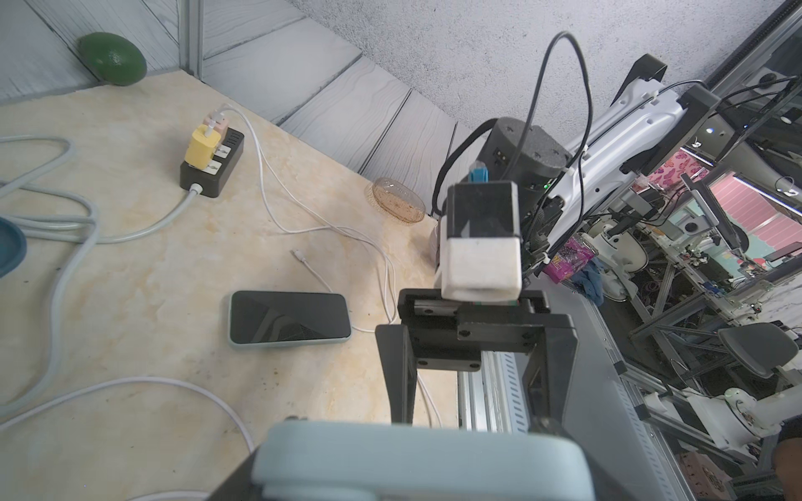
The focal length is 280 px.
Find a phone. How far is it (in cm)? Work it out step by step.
Pixel: (274, 319)
Endpoints: (289, 346), (290, 292)
Size in the image = sqrt((290 - 289)^2 + (346 - 292)^2) = 54 px
Physical size: about 6.9 cm
Depth = focal length * physical size / size in the image = 280 * 6.9 / 54 = 35.8 cm
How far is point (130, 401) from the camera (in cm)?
24.3
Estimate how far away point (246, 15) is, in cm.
55.1
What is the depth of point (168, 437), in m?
0.24
